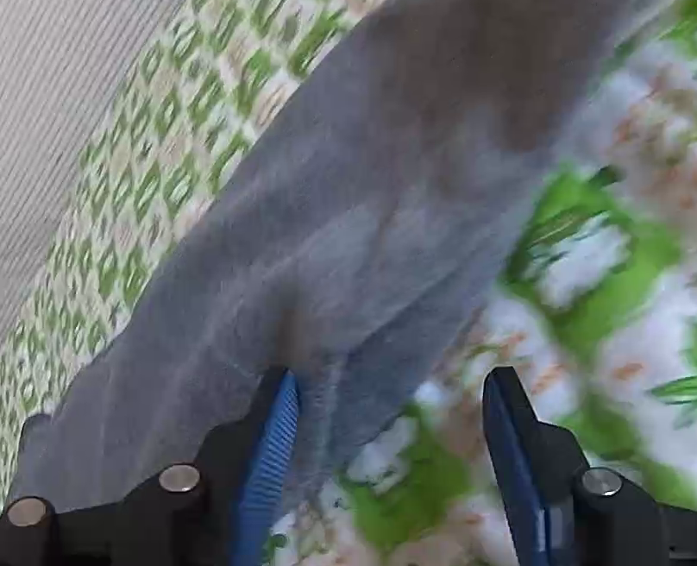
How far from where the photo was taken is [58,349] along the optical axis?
50.6 cm

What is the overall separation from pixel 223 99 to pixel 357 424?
24.3 centimetres

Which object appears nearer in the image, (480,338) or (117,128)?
(480,338)

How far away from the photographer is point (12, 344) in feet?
2.114

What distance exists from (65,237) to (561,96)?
551 mm

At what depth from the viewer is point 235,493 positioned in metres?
0.079

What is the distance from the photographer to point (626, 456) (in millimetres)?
104

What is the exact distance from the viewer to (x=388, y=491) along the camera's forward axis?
0.146m

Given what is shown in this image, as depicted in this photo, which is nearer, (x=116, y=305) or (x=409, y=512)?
(x=409, y=512)

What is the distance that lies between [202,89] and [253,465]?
322 millimetres

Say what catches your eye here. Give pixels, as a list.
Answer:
- pants (394, 154)

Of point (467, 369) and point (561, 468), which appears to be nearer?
point (561, 468)

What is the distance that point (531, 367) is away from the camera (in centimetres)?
12.6

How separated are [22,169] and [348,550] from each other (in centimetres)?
62.8

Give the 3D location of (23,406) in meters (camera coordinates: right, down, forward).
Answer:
(-0.427, 0.169, 0.592)

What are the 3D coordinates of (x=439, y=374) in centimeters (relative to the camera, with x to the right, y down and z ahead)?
(2.5, 2.5, 14.4)

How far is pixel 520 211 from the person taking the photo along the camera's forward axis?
0.133 metres

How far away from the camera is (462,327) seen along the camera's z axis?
5.59 inches
